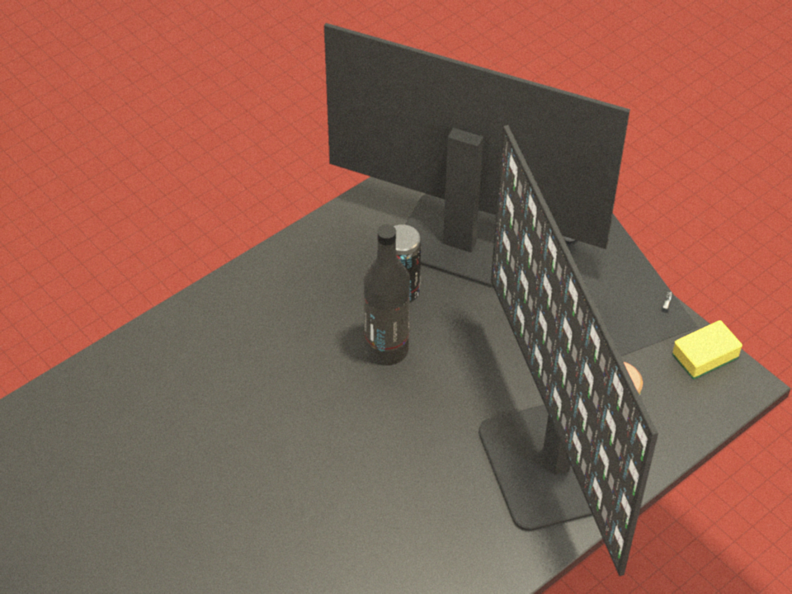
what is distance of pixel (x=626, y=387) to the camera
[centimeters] 198 centimetres
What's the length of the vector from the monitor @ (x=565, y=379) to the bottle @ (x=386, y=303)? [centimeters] 37 centimetres
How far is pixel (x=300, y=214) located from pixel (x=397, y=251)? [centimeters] 127 centimetres
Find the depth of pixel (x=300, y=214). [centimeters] 384 centimetres
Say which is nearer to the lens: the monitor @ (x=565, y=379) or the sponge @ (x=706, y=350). the monitor
